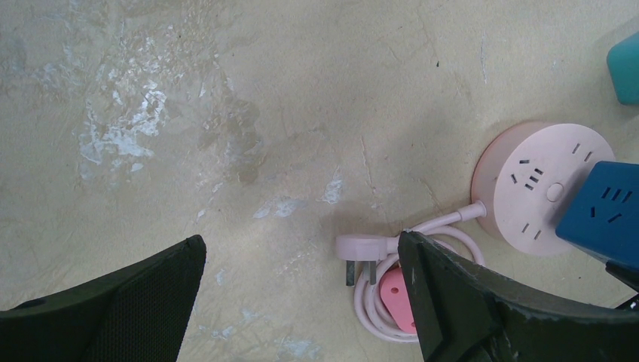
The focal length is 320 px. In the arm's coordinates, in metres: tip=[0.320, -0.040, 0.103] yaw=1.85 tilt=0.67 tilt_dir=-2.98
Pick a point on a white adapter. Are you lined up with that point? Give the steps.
White adapter: pixel (538, 161)
Going straight down, the gripper lands at: (300, 194)
Offset right in the picture ≈ 0.166 m
Offset up in the picture ≈ 0.027 m
Picture right, in the arm's axes = (cos(yaw), sin(yaw)) = (cos(1.85), sin(1.85)) = (-0.276, 0.961)
Picture up, in the arm's axes = (-sin(yaw), cos(yaw)) = (-0.961, -0.276)
Move = offset right × picture right + offset up × picture up = 0.166 × (-0.276, 0.961) + 0.027 × (-0.961, -0.276) = (-0.072, 0.152) m
New position = tip + move = (0.320, -0.040) + (-0.072, 0.152) = (0.248, 0.112) m
Distance to move = √((-0.072)² + 0.152²) = 0.168 m
Lined up (within 0.02 m)? 0.168 ≥ 0.02, so no
